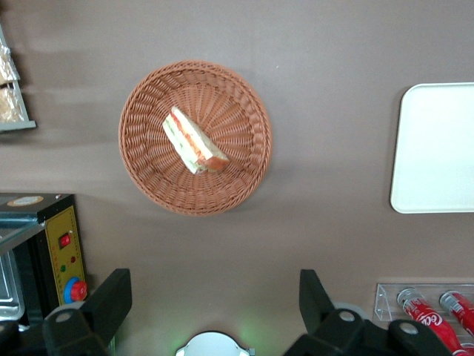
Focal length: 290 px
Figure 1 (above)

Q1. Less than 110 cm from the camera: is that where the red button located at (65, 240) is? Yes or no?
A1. Yes

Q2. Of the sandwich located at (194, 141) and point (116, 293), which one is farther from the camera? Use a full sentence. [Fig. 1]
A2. Depth comparison of point (116, 293) and the sandwich located at (194, 141): the farther is the sandwich located at (194, 141).

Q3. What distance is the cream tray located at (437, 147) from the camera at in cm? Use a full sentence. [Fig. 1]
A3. Along the camera's viewing axis, the cream tray located at (437, 147) is 58.4 cm out.

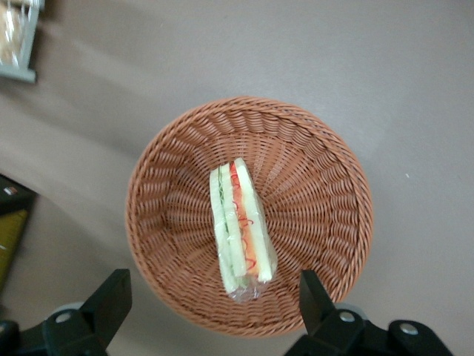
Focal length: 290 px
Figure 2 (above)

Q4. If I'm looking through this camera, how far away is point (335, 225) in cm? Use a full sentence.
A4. From where the picture was taken, point (335, 225) is about 36.3 cm away.

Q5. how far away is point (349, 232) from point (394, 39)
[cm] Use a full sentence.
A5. The Euclidean distance from point (394, 39) to point (349, 232) measures 23.7 cm.

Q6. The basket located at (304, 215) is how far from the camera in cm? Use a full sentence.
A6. In this image, the depth of the basket located at (304, 215) is roughly 36.8 cm.

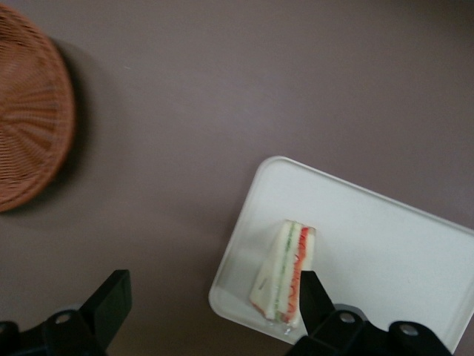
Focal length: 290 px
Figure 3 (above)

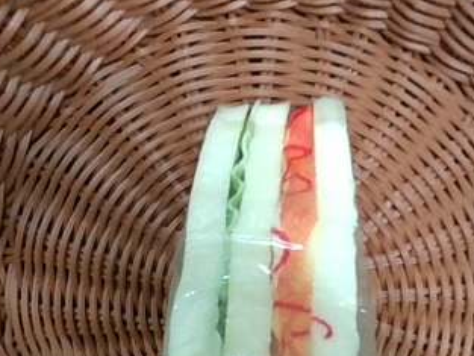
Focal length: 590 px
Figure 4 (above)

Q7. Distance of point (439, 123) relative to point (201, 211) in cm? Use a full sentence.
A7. Between point (201, 211) and point (439, 123), the distance is 10.2 cm.

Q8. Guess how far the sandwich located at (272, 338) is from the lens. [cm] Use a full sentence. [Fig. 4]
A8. The sandwich located at (272, 338) sits 14.8 cm from the camera.

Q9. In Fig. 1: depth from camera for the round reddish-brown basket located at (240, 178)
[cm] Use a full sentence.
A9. The round reddish-brown basket located at (240, 178) has a depth from the camera of 59.2 cm.

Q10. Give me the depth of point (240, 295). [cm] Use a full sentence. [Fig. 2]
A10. Looking through the camera, point (240, 295) is about 27.7 cm away.

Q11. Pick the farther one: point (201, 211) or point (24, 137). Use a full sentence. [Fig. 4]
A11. Checking point (201, 211) against point (24, 137), the farther from the camera turns out to be point (24, 137).

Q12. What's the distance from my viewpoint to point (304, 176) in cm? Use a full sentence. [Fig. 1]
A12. In camera coordinates, point (304, 176) has a depth of 61.1 cm.

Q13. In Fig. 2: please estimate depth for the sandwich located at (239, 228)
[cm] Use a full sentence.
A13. The sandwich located at (239, 228) sits 29.8 cm from the camera.

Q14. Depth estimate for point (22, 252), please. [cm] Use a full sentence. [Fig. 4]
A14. From the lens, point (22, 252) is about 23.9 cm away.

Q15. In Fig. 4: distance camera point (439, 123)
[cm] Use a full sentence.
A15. From where the picture was taken, point (439, 123) is about 22.1 cm away.

